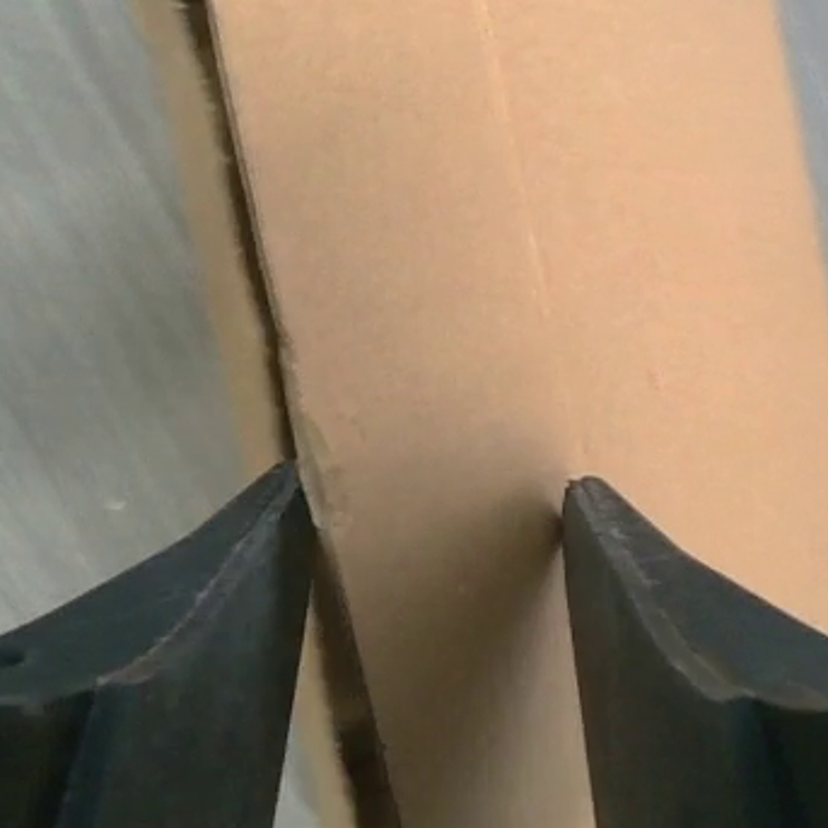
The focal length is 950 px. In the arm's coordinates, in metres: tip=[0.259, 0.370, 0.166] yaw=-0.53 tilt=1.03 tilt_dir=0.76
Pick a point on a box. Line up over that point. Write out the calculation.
Box: at (493, 13)
Spot straight below the gripper: (435, 489)
Offset right in the picture ≈ 0.009 m
Offset up in the picture ≈ 0.079 m
Picture right, in the arm's axes = (cos(yaw), sin(yaw)) = (cos(-0.53), sin(-0.53)) = (0.863, -0.506)
Picture up, in the arm's axes = (-sin(yaw), cos(yaw)) = (0.506, 0.863)
Move = offset right × picture right + offset up × picture up = 0.009 × (0.863, -0.506) + 0.079 × (0.506, 0.863) = (0.048, 0.064) m
Target = tip + move = (0.259, 0.370) + (0.048, 0.064) = (0.307, 0.434) m
Length of the move = √(0.048² + 0.064²) = 0.080 m
Lined up already (within 0.02 m)? 0.080 ≥ 0.02, so no
